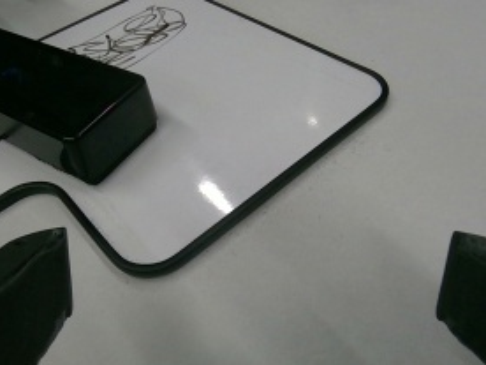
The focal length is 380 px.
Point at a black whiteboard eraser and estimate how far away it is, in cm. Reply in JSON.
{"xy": [66, 104], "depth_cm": 16.2}
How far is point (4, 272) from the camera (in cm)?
6.3
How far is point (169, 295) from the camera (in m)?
0.141
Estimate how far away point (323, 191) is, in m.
0.162
